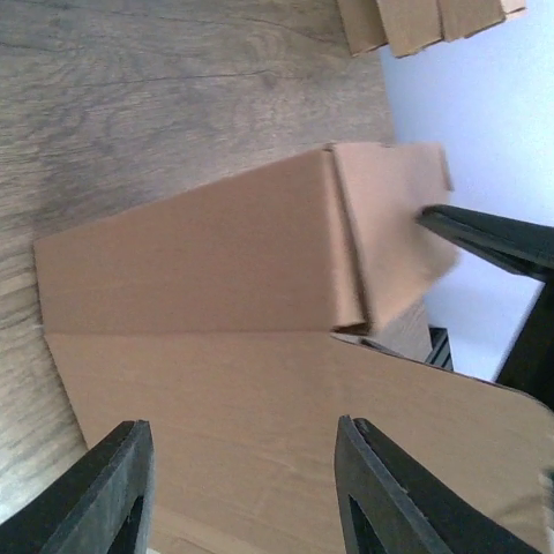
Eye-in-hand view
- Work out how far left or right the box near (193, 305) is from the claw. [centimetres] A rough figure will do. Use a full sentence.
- Lining my fingers up with the box near (193, 305) takes a sideways move of 2 centimetres left.
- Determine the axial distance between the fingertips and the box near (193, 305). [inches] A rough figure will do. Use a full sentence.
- For the fingertips to be even with the box near (193, 305), the arm must advance 3 inches.
